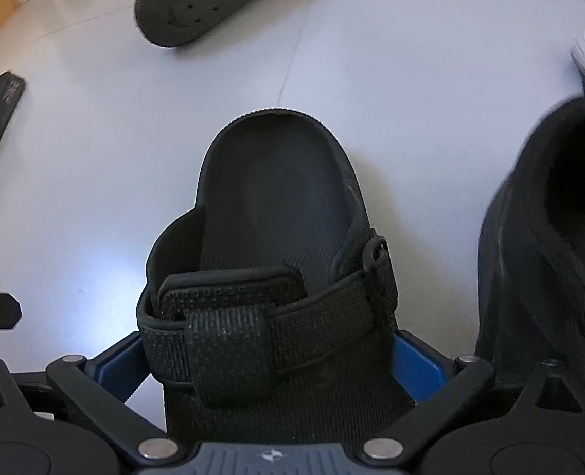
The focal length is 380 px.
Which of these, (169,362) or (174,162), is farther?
(174,162)

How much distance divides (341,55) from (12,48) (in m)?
0.71

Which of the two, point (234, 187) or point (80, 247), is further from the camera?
point (80, 247)

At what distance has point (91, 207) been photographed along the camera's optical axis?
283mm

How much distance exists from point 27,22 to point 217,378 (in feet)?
3.10

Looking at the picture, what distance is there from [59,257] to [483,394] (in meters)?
0.30

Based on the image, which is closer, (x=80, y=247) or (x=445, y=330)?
(x=445, y=330)

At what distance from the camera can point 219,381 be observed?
4.42 inches

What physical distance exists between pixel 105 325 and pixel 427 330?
203mm

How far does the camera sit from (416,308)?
0.674 feet

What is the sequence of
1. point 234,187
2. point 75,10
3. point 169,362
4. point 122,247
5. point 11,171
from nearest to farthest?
point 169,362 < point 234,187 < point 122,247 < point 11,171 < point 75,10

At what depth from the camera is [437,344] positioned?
0.19 metres

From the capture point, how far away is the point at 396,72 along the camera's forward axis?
0.948 feet

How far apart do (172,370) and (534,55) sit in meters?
0.38

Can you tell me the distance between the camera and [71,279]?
0.834 feet

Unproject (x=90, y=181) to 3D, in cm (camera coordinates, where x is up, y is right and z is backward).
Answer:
(4.9, -17.4, -29.7)

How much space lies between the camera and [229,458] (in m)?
0.05

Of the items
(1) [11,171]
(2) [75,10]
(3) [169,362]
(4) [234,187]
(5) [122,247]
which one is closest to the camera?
(3) [169,362]

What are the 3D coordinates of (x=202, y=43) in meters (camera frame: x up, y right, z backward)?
(0.204, -0.091, -0.358)

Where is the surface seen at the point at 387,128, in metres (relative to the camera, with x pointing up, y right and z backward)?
(0.078, 0.069, -0.264)

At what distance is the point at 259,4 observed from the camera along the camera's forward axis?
37.4 centimetres

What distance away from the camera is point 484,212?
22.3 centimetres

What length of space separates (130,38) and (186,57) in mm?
133
